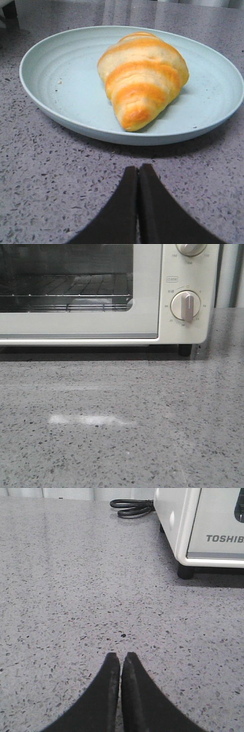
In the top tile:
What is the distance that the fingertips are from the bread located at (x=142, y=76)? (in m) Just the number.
0.108

